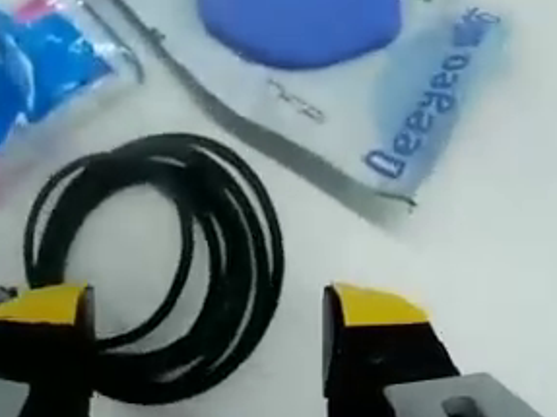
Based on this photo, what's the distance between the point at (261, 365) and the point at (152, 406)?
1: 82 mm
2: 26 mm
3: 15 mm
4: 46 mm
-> 4
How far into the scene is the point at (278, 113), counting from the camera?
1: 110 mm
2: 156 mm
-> 2
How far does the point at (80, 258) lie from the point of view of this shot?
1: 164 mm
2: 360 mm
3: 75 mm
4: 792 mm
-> 1
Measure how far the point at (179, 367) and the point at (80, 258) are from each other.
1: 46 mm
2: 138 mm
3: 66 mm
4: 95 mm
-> 3
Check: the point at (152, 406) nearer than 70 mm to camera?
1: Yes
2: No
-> 2
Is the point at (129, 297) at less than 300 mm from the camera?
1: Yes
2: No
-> 1
